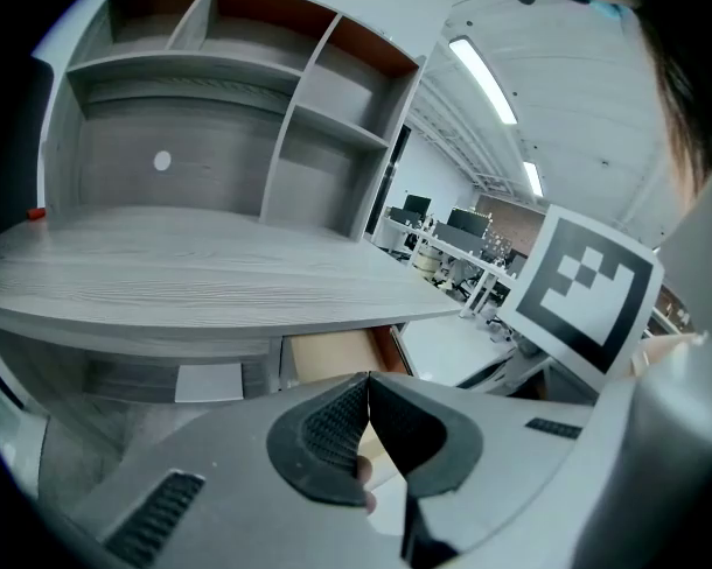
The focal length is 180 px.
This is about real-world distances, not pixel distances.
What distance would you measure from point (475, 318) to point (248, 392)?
8.803 feet

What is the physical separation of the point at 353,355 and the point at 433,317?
14.9 cm

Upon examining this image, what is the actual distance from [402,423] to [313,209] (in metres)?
0.545

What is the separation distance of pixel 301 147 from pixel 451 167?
14.493ft

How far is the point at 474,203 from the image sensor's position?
413.4 centimetres

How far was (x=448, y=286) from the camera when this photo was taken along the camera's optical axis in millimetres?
2531

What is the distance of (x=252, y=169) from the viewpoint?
38.0cm

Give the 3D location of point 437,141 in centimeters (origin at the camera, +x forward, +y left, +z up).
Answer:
(270.6, -155.2, 280.5)

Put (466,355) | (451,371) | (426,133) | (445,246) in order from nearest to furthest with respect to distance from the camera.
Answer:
(451,371) < (466,355) < (445,246) < (426,133)

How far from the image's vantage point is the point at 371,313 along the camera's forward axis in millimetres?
190

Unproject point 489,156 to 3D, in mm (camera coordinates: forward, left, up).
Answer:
(2420, -2509, 2452)

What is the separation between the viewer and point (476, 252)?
191.4 cm

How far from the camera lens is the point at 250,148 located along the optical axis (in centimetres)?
35.0

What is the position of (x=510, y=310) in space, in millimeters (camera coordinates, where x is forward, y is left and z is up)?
(63, -69, -12)

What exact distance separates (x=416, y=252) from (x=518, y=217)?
325.9 centimetres

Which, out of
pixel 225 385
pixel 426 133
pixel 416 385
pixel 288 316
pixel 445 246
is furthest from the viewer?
pixel 426 133

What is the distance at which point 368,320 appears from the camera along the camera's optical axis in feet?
0.581

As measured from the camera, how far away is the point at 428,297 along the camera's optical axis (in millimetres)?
285

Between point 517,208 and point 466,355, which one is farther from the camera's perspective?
point 517,208

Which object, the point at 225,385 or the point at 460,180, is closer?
the point at 225,385

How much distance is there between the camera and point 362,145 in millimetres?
417

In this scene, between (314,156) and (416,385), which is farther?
(314,156)

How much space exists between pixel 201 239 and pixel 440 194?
453.6 centimetres
